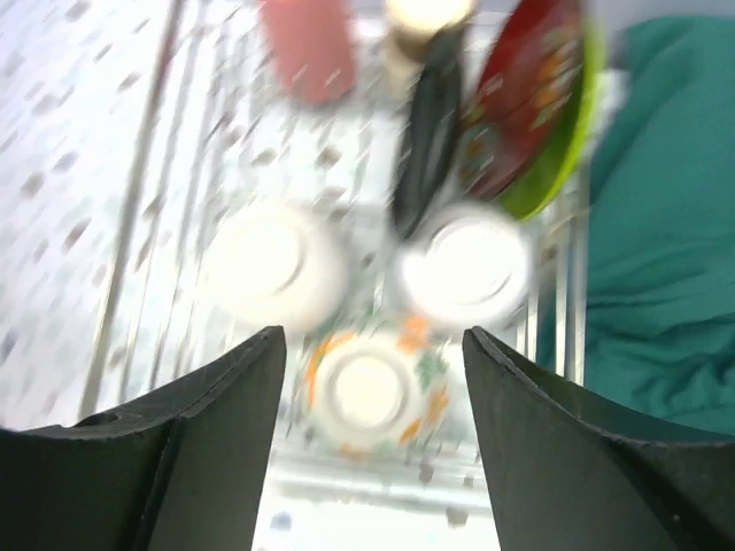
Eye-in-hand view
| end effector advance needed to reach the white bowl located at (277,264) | 12.8 centimeters. |
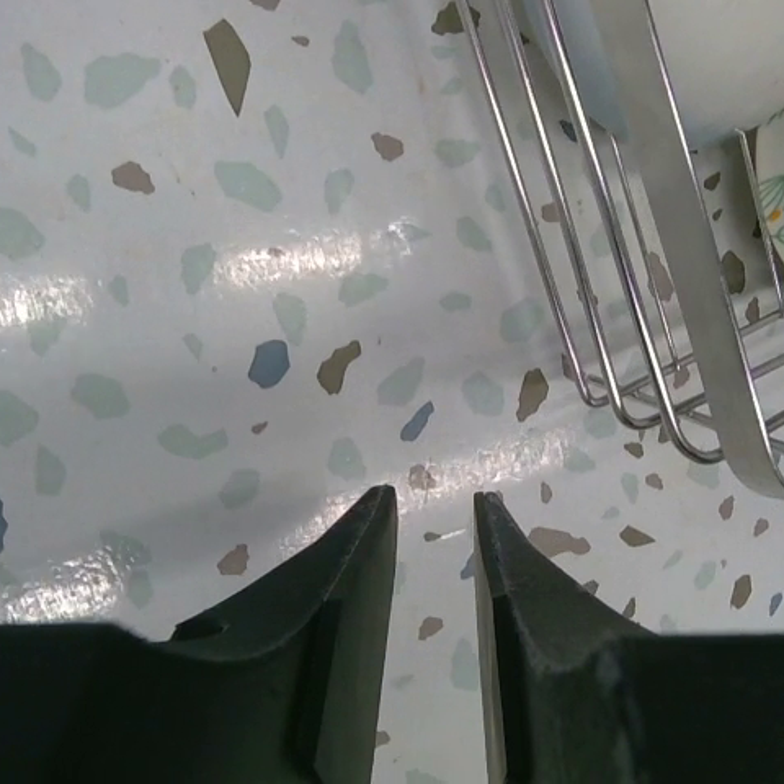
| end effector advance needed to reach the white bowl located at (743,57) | 10.8 centimeters. |
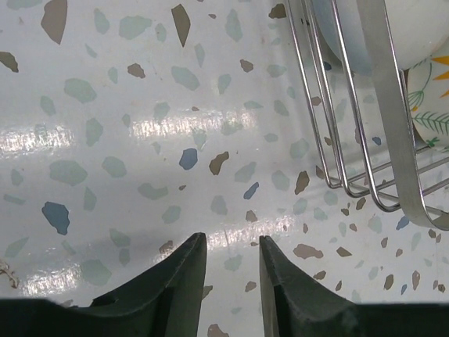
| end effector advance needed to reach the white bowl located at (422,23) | 12.2 centimeters. |
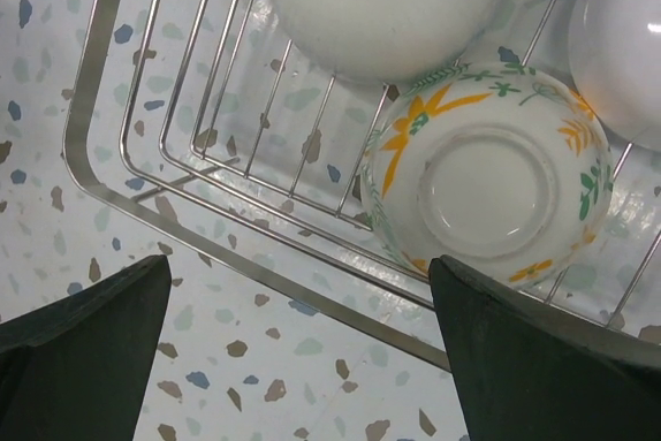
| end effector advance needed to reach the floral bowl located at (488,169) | 5.0 centimeters. |
